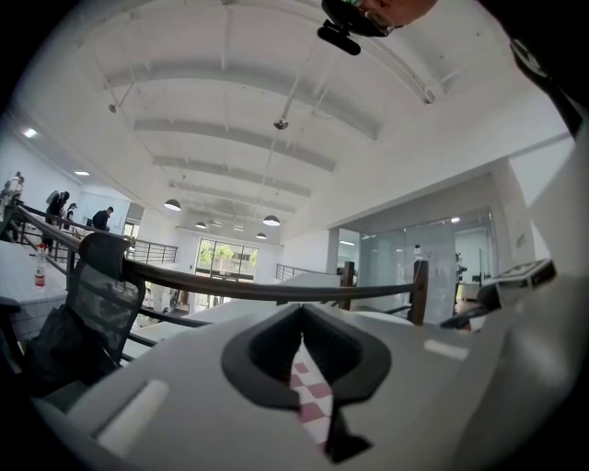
[request] How much is the distance from the spot at (x=361, y=148) to the spot at (x=248, y=268)? (Unit: m)
[reply] 5.11
[request] What's the camera's distance to the spot at (x=306, y=215)? (Unit: m)
[reply] 4.60
[request] is the spot at (x=248, y=268) nearer to camera compared to the spot at (x=238, y=172)
Write 1 for yes and 0 for no.
[reply] 0
[request] Quick one: depth of the spot at (x=184, y=166)? (Unit: m)
[reply] 3.16
